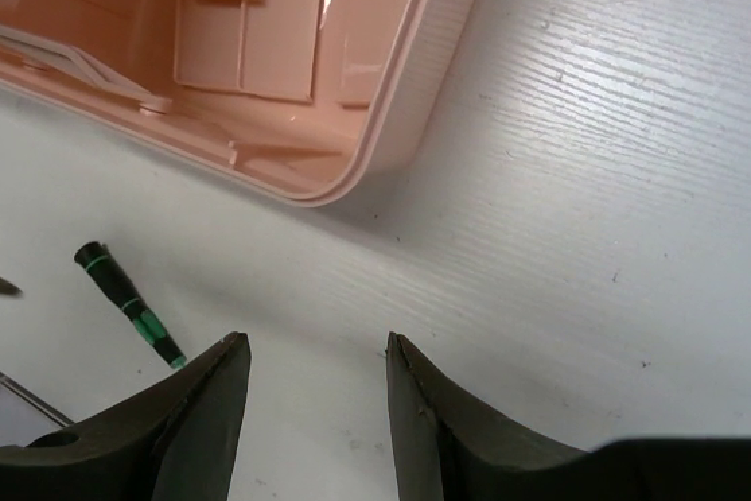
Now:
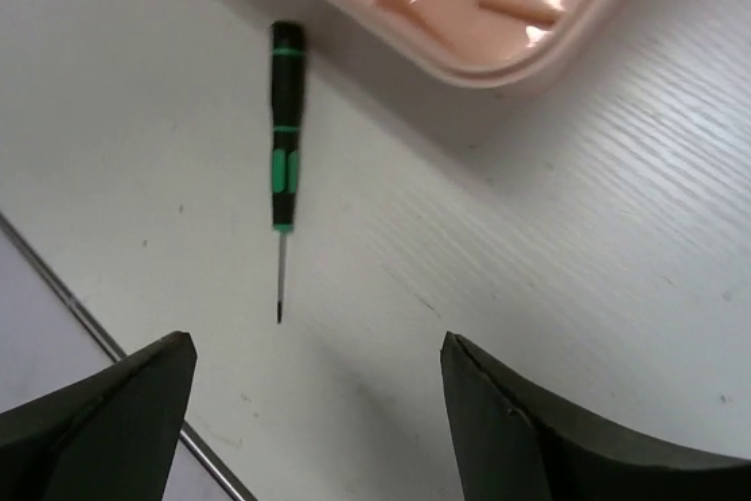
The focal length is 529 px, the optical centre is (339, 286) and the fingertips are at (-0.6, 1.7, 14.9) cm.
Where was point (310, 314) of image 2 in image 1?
[291, 394]
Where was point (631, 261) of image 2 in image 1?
[533, 272]
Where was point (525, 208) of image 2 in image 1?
[433, 253]
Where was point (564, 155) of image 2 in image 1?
[449, 202]
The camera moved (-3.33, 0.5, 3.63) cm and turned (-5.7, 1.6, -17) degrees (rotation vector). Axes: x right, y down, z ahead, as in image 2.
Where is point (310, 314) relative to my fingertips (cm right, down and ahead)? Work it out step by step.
Match in image 1: (291, 394)
Lens distortion: small
With the camera's turn undone = (291, 394) rotated by (5.7, -1.6, 17) degrees = (255, 321)
Shift in x = 255 - 310 = -55 px
Pixels from centre = 255 - 339 = -84 px
Depth = (focal length · move right - pixels from centre · move ahead) / shift = (529 · (-3.33) - (-84) · 3.63) / (-55) = (-1761.57 - (-304.92)) / (-55) = -1456.65 / (-55) = 26.5 cm
Right of the camera = (x - centre x) · depth / focal length = (310 - 339) · 26.5 / 529 = -1.5 cm
Down from the camera = (y - centre y) · depth / focal length = (314 - 286) · 26.5 / 529 = 1.4 cm
From the fingertips = (right, down, depth) - fingertips = (-1.5, 1.4, 26.5) - (-0.6, 1.7, 14.9) = (-0.9, -0.3, 11.6) cm
If I closed now, would that point be between the fingertips? no
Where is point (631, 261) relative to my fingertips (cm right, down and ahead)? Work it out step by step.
Match in image 1: (533, 272)
Lens distortion: small
With the camera's turn undone = (533, 272) rotated by (5.7, -1.6, 17) degrees = (520, 275)
Shift in x = 520 - 631 = -111 px
Pixels from centre = 520 - 339 = 181 px
Depth = (focal length · move right - pixels from centre · move ahead) / shift = (529 · (-3.33) - 181 · 3.63) / (-111) = (-1761.57 - 657.03) / (-111) = -2418.6 / (-111) = 21.8 cm
Right of the camera ≈ 12.2 cm
Down from the camera ≈ -1.0 cm
From the fingertips = (right, down, depth) - fingertips = (12.2, -1.0, 21.8) - (-0.6, 1.7, 14.9) = (12.8, -2.7, 6.9) cm
If I closed now, would that point be between the fingertips? no
